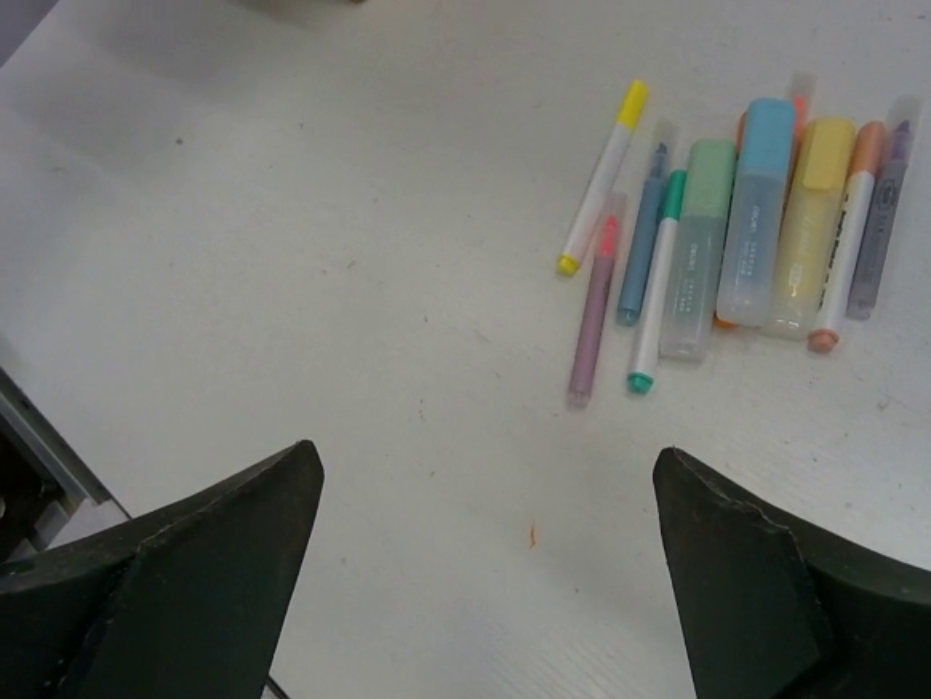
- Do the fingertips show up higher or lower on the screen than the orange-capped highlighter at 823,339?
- lower
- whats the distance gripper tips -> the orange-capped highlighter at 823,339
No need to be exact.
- 0.21 m
